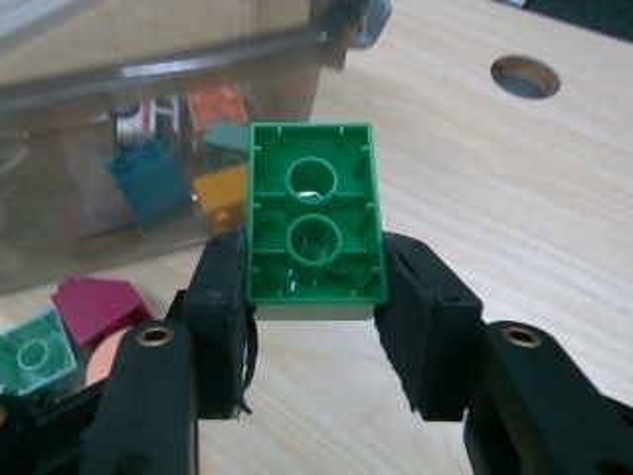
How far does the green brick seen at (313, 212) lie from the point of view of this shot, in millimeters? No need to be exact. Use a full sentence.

The range from the camera to the green brick seen at (313, 212) is 99 millimetres.

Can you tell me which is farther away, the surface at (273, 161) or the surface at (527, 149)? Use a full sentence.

Of the surface at (273, 161) and the surface at (527, 149), the one with the larger depth is the surface at (527, 149).

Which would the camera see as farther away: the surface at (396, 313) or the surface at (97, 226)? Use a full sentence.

Of the surface at (396, 313) and the surface at (97, 226), the one with the larger depth is the surface at (97, 226).

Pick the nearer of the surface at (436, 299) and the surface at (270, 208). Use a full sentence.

The nearer to the camera, of the surface at (436, 299) and the surface at (270, 208), is the surface at (436, 299).

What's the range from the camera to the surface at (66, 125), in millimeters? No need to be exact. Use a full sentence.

From the viewpoint of this photo, the surface at (66, 125) is 117 millimetres away.

